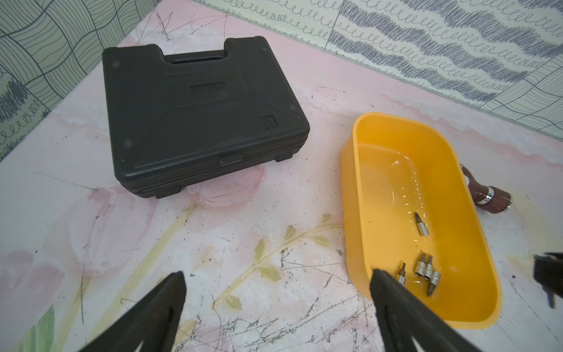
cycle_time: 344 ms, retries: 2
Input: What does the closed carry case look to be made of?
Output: Hard moulded plastic
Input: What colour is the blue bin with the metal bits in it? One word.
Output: Yellow
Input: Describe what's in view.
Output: A closed case and an open bin holding a few small metal bits sit on a floral-patterned surface, with dark gripper fingers at the near edge.
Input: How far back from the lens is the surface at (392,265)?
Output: 0.268 meters
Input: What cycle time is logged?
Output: 344 ms
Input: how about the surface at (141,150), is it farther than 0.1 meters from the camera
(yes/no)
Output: yes
